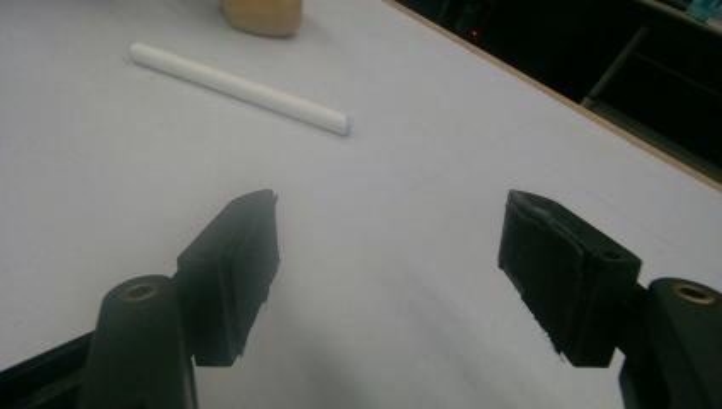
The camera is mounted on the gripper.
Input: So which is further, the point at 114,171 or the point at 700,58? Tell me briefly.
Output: The point at 700,58.
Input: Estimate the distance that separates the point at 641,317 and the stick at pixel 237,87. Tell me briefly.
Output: About 226 millimeters apart.
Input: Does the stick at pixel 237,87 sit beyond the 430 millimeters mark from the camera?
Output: No
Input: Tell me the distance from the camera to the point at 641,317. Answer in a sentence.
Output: It's about 65 millimeters away.
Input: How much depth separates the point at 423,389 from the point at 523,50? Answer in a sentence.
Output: That's about 1537 millimeters.
